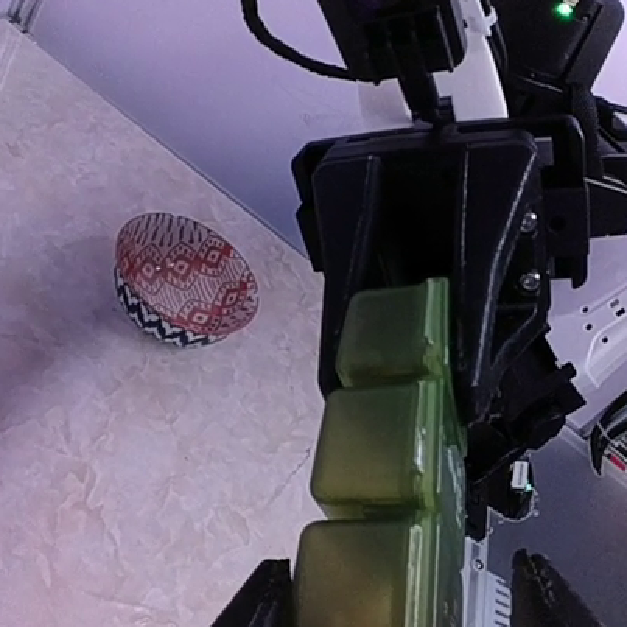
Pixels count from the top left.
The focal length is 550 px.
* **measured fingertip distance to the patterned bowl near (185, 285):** 38 centimetres
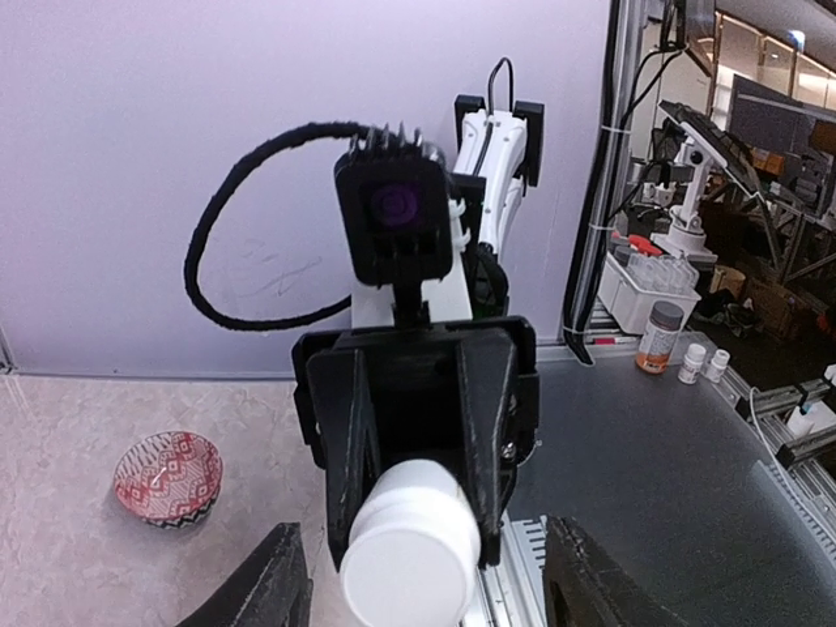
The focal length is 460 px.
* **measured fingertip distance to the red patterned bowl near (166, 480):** 45 centimetres
